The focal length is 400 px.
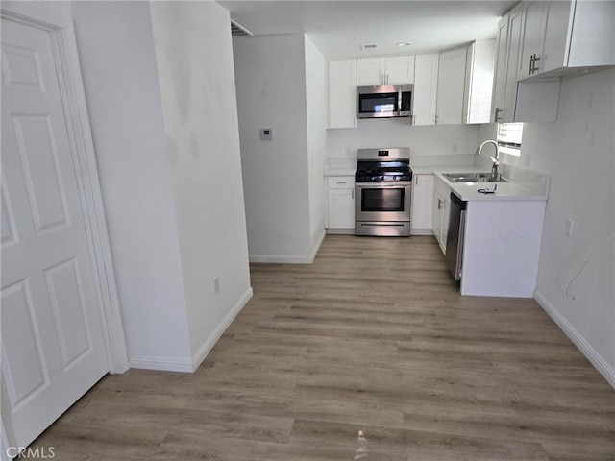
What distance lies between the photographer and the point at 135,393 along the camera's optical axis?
2.36 metres

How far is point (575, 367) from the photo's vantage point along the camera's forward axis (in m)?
2.49

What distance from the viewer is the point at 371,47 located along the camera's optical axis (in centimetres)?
468

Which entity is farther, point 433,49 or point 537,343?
point 433,49

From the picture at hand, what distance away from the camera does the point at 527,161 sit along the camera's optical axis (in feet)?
12.1

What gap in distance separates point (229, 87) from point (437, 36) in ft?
8.20

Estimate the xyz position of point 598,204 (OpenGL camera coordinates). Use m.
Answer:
(1.85, 0.17, -2.52)

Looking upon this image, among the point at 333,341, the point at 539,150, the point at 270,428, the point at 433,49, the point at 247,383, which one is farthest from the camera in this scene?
the point at 433,49

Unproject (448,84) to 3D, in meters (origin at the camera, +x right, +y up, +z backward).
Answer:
(1.82, 1.89, -5.12)

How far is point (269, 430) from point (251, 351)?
797 millimetres

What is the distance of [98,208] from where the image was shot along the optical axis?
232 centimetres

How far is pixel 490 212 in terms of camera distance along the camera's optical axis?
134 inches

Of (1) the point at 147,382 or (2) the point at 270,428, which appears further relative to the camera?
(1) the point at 147,382

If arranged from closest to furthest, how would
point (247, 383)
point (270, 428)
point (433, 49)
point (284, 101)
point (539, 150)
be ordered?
point (270, 428), point (247, 383), point (539, 150), point (284, 101), point (433, 49)

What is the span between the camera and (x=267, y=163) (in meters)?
4.36

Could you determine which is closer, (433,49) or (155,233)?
(155,233)

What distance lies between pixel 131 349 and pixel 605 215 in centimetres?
312

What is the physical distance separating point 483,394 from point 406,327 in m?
0.85

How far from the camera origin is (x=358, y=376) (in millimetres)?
2467

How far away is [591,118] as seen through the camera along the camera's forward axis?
2.64 m

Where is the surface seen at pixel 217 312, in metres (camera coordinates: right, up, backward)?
(-0.67, -0.61, -2.95)

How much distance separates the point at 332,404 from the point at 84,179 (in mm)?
1890

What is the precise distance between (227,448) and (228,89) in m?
2.46
